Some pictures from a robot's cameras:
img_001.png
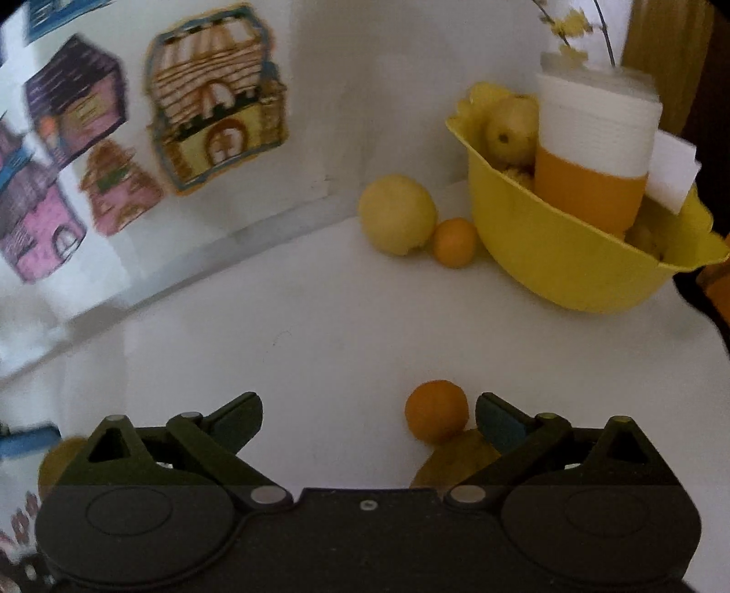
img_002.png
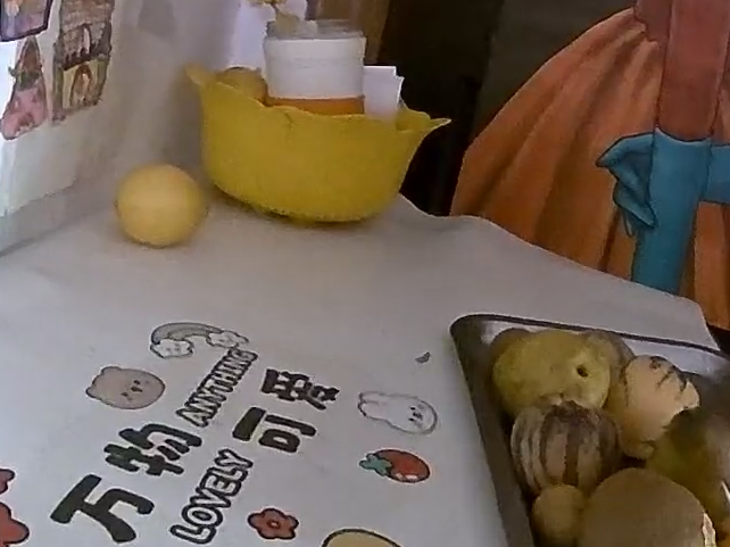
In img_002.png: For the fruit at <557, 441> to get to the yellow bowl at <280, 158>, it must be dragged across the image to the left.
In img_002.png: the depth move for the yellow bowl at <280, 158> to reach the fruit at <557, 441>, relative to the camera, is closer
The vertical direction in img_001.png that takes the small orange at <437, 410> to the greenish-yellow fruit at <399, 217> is up.
